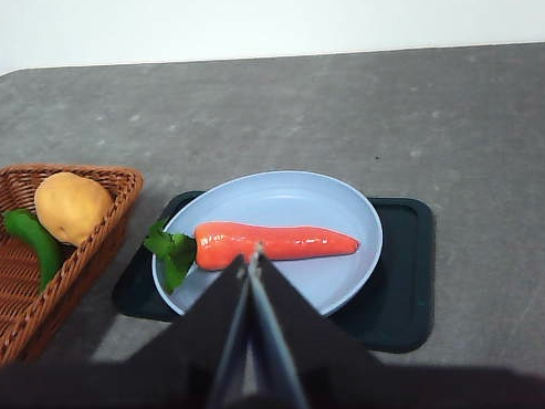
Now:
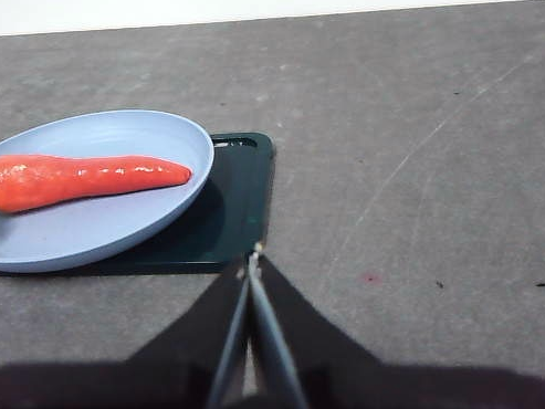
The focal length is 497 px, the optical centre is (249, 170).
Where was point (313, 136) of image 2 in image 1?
[472, 205]
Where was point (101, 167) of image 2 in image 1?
[283, 237]
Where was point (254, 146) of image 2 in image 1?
[415, 215]
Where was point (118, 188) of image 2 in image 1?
[297, 256]
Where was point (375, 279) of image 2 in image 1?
hidden
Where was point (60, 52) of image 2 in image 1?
[219, 85]
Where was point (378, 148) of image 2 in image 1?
[541, 227]
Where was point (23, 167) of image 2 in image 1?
[223, 236]
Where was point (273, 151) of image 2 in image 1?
[433, 221]
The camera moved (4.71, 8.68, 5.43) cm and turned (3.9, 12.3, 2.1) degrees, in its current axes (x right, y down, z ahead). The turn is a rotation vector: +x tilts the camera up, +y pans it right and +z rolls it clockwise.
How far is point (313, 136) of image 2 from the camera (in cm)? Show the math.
Same point in image 1: (472, 205)
Lens distortion: small
With the camera's turn undone = (472, 205) rotated by (-3.9, -12.3, -2.1) degrees = (356, 230)
Parallax in y = 230 - 136 = 94 px
Pixels from centre = 230 - 170 = 60 px
Depth = (focal length * move down - pixels from centre * move ahead) / parallax = (497 * 8.68 - 60 * 5.43) / 94 = (4313.96 - 325.8) / 94 = 3988.16 / 94 = 42.4 cm
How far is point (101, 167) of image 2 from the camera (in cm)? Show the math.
Same point in image 1: (283, 237)
Lens distortion: small
With the camera's turn undone = (283, 237) rotated by (-3.9, -12.3, -2.1) degrees = (179, 273)
Parallax in y = 273 - 167 = 106 px
Pixels from centre = 273 - 170 = 103 px
Depth = (focal length * move down - pixels from centre * move ahead) / parallax = (497 * 8.68 - 103 * 5.43) / 106 = (4313.96 - 559.29) / 106 = 3754.67 / 106 = 35.4 cm
